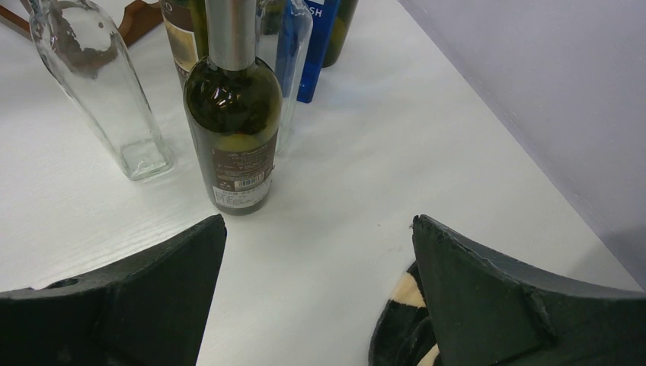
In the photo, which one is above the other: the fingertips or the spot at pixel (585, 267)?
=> The fingertips
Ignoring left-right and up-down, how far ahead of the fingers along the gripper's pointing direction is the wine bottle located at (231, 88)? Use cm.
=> Around 10.7 cm
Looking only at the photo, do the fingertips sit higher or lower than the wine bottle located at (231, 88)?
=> Lower
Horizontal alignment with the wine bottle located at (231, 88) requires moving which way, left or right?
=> Left
